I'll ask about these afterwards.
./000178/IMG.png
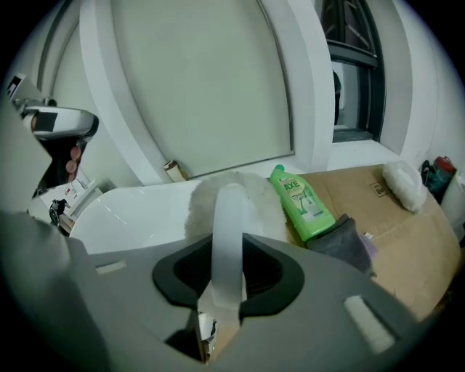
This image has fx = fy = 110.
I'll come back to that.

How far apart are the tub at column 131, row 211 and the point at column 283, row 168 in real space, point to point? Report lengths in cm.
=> 107.7
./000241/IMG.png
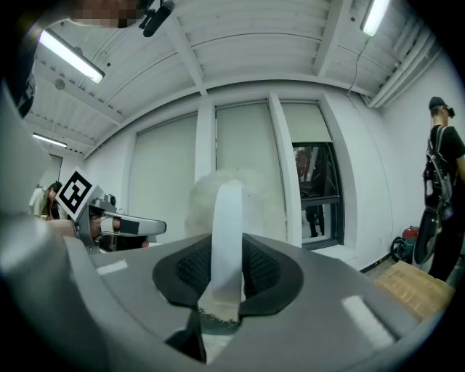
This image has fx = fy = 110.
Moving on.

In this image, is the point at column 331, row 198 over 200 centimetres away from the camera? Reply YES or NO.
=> NO
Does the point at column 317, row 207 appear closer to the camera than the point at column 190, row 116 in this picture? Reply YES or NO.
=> YES
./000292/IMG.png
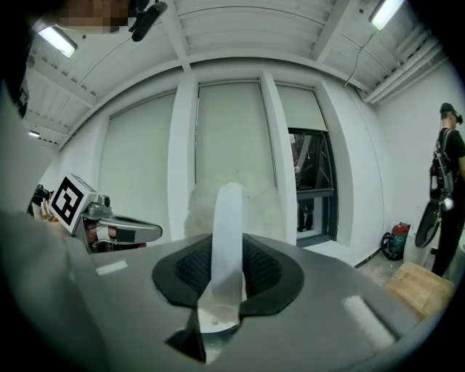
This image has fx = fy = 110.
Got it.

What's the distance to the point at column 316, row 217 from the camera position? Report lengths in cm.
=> 125.5
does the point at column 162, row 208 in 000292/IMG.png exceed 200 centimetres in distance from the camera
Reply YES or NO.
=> NO
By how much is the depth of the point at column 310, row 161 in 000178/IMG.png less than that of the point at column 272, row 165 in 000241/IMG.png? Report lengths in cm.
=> 83.0
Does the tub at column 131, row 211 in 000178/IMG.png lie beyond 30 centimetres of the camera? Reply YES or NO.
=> YES
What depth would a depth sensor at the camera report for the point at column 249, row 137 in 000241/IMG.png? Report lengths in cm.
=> 138.0
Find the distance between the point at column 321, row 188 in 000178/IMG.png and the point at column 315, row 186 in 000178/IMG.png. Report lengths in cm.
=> 2.2
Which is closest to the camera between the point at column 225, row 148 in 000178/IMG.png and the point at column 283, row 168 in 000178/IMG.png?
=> point at column 283, row 168 in 000178/IMG.png
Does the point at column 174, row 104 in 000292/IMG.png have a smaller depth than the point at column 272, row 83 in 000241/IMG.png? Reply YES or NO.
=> YES
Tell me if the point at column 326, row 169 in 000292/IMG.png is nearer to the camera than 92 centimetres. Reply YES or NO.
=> NO
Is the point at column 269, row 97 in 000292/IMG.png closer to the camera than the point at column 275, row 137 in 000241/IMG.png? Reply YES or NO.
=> YES
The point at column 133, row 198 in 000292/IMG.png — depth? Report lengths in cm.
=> 109.7
